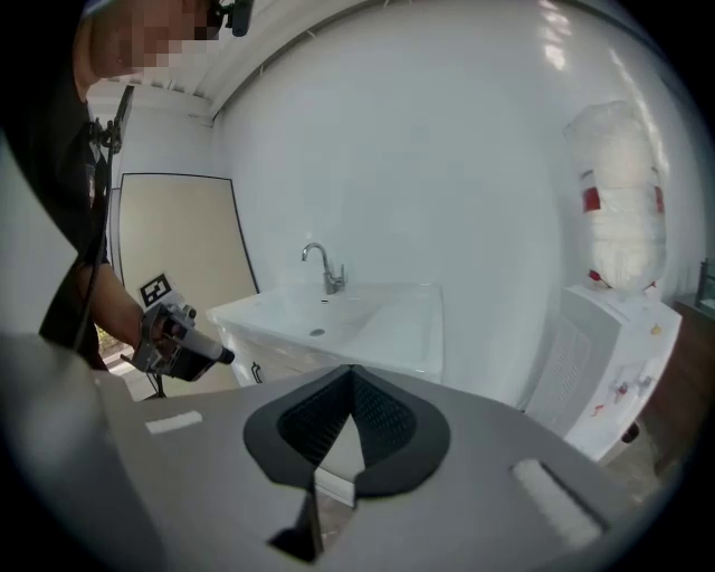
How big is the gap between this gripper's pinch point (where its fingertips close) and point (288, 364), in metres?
0.486

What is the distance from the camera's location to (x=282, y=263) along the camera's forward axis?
108.3 cm

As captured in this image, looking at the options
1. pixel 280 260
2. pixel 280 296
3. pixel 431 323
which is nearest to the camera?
pixel 431 323

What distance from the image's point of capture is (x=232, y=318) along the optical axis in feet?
1.938

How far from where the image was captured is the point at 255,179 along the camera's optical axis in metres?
1.046

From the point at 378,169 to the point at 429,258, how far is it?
1.502 ft

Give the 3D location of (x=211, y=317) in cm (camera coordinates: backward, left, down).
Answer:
(-66.6, 68.1, 17.8)

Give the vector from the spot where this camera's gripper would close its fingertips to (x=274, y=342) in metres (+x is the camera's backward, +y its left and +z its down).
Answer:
(-0.318, 0.209, 0.115)

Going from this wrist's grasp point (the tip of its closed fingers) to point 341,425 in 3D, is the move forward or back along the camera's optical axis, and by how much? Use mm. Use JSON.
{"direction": "back", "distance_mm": 22}

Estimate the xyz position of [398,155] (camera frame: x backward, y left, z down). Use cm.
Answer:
(-62.1, -19.5, -54.1)

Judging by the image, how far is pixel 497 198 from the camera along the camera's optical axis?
0.490 meters

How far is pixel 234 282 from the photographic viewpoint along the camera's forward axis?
1135mm

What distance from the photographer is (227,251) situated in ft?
3.687

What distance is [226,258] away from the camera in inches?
43.63

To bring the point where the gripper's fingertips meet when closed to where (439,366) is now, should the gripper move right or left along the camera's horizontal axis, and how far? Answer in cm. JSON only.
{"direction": "right", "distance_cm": 15.5}

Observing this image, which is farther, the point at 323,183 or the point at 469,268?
the point at 323,183

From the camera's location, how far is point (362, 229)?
0.777 m

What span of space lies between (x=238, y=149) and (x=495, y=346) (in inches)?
88.51

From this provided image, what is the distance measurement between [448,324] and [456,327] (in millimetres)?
39

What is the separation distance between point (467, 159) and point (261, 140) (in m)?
1.330

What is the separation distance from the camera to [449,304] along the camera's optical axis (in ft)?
2.193

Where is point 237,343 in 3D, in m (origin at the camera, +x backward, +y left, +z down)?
(-0.671, 0.538, 0.291)

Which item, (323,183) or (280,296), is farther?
(280,296)

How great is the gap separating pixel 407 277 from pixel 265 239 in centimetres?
99.2

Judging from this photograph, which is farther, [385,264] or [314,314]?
[385,264]

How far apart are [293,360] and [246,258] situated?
3.711 ft

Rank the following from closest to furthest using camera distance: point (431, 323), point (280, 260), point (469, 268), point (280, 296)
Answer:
point (431, 323) → point (469, 268) → point (280, 296) → point (280, 260)
